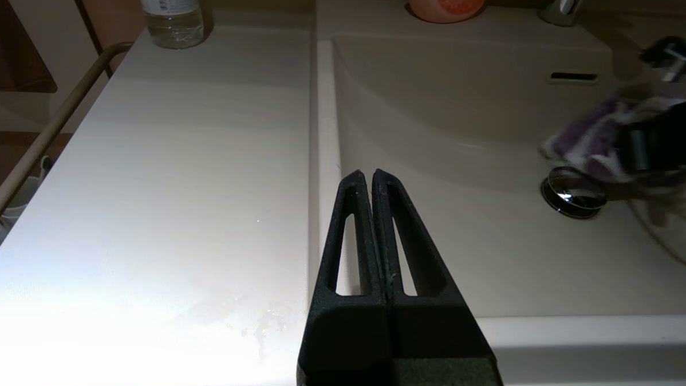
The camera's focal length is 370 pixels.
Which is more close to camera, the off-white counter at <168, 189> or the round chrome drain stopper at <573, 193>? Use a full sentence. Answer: Between the off-white counter at <168, 189> and the round chrome drain stopper at <573, 193>, the one closer to the camera is the off-white counter.
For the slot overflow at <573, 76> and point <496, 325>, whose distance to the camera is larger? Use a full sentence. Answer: Of the slot overflow at <573, 76> and point <496, 325>, the more distant from the viewpoint is the slot overflow at <573, 76>.
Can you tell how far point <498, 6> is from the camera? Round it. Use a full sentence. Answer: Measured from the camera, point <498, 6> is 49 centimetres away.
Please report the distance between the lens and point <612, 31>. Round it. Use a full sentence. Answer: Along the camera's viewing axis, point <612, 31> is 47 centimetres out.
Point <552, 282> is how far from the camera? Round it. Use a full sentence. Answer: The range from the camera to point <552, 282> is 35 centimetres.
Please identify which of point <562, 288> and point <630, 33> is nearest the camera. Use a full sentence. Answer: Comparing how far point <562, 288> and point <630, 33> are from the camera, the nearer is point <562, 288>.
